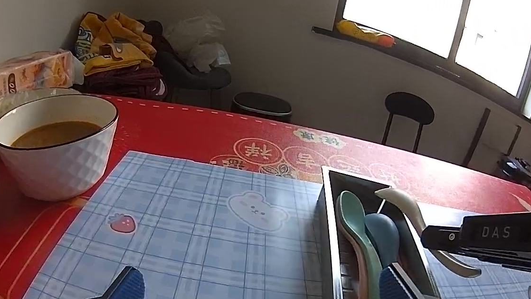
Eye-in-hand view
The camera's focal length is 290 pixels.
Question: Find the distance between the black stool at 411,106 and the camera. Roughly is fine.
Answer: 1140 mm

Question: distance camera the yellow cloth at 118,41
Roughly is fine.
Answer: 735 mm

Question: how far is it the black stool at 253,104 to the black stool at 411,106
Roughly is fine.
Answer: 699 mm

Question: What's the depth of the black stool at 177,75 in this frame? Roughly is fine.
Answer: 856 mm

